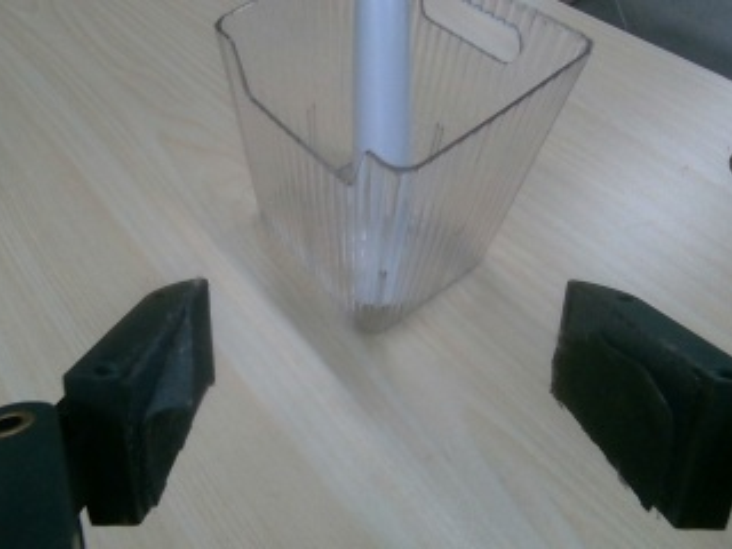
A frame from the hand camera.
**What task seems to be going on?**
The gripper seems to be either putting a white stick-like object into a container or about to take it out.

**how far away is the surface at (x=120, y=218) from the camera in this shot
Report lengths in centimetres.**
26.0

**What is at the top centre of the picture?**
It is a clear, ribbed plastic container with a white rod-like object in it.

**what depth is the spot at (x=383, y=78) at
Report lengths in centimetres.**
20.1

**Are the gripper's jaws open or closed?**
The gripper's jaws are open.

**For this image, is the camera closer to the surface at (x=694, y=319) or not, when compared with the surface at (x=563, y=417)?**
Nope.

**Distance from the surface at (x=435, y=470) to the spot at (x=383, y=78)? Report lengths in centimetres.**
15.8

